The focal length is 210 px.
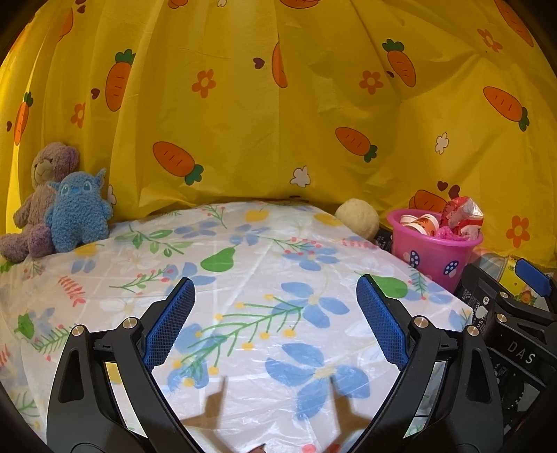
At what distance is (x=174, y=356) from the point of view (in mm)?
175

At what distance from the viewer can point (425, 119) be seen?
503mm

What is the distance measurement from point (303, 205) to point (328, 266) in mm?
291

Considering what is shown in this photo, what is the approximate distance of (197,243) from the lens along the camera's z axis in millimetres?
426

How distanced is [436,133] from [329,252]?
52.4 centimetres

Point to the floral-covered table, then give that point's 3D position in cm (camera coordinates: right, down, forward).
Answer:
[243, 261], at (-5.7, 7.1, 37.0)

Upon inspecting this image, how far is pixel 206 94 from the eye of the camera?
470 mm

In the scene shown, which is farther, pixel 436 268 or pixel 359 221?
pixel 359 221

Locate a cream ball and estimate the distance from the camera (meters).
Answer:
(358,216), 0.568 meters

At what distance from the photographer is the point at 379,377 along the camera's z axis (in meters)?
0.15

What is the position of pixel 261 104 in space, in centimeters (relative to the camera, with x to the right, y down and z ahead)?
(-3.4, -28.1, 45.2)

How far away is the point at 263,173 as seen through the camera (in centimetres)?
55.1

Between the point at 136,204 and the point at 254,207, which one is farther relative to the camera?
the point at 254,207

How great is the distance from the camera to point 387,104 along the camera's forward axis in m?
0.57

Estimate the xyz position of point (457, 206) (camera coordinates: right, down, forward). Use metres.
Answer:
(0.358, -0.031, 0.303)

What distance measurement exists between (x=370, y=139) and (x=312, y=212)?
342mm

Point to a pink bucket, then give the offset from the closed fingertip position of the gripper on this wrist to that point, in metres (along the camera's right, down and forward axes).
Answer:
(434, 251), offset (0.284, 0.018, 0.167)

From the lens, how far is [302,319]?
24.7 centimetres

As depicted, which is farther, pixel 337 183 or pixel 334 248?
pixel 337 183

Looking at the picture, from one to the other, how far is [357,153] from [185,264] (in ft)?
2.03
